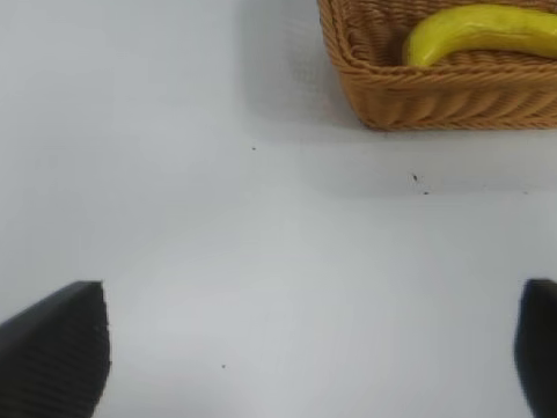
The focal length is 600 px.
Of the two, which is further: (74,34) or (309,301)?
(74,34)

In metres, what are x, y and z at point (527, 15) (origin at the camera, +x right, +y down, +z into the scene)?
(0.172, -0.134, 0.403)

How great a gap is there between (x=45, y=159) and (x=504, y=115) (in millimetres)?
287

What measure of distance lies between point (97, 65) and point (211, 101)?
0.085 m

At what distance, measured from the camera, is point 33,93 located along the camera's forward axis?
408mm

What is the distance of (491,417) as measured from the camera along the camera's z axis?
0.947ft

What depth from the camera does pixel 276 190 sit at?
1.198 ft

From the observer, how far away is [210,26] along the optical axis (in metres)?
0.454

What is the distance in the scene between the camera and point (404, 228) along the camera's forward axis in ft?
1.148

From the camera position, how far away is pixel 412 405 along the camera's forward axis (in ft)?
0.955

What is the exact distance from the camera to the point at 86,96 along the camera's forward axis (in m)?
0.408

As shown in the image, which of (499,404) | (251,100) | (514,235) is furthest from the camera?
(251,100)

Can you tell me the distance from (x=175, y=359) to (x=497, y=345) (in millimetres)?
166

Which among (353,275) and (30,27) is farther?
(30,27)

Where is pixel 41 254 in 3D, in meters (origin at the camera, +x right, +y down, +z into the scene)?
(-0.129, 0.024, 0.338)

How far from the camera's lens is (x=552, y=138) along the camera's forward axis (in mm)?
394

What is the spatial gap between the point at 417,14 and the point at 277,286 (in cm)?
24.9

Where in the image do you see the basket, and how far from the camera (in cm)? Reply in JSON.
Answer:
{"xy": [488, 99], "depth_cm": 35.1}
